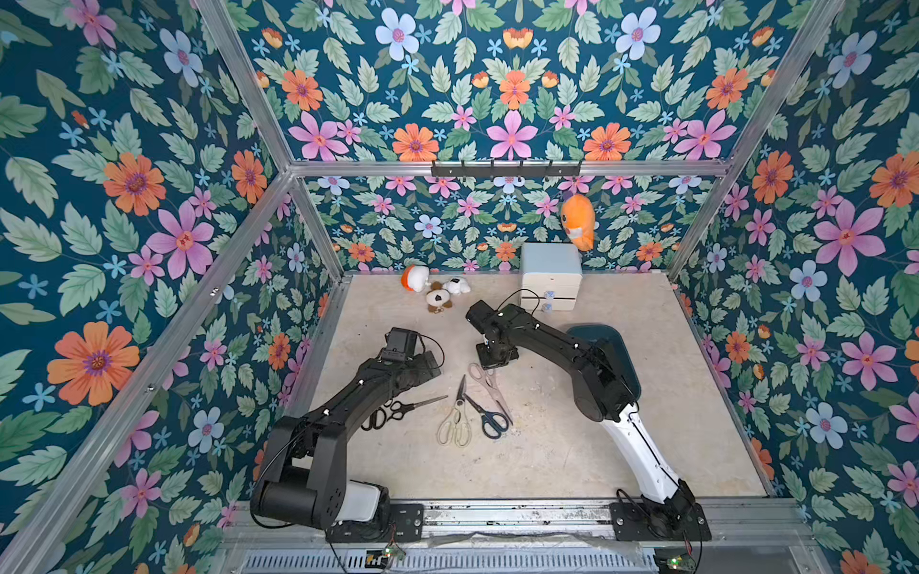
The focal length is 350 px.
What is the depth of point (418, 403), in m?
0.93
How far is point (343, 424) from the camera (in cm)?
48.1
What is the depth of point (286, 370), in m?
0.99
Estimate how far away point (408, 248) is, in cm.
118.6
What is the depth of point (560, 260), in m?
1.03
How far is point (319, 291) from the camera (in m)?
1.17
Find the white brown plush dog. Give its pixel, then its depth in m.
(438, 298), 1.113 m
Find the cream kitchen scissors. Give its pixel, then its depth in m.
(456, 429), 0.878 m
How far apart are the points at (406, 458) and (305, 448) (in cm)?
41.7
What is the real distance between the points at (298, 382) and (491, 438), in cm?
59.1
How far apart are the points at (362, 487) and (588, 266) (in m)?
0.98
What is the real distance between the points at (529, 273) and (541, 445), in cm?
46.1
